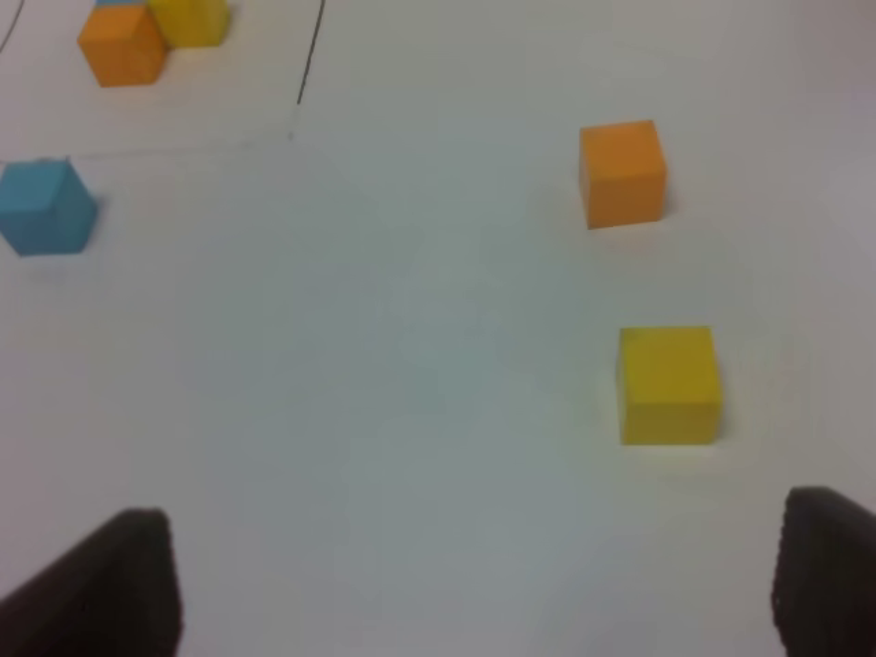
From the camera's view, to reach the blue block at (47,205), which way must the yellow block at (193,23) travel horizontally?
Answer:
Left.
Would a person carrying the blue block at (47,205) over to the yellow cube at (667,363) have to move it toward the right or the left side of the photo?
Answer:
Right.
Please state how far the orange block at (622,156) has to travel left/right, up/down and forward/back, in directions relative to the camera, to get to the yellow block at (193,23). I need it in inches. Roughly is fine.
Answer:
Left 10 inches, up 4 inches, forward 5 inches.
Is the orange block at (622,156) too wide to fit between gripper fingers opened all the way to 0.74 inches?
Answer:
Yes.
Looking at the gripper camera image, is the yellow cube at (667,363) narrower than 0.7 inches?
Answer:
No.
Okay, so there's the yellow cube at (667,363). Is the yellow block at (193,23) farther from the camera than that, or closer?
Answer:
Farther.
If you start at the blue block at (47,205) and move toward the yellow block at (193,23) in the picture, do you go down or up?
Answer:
Up.
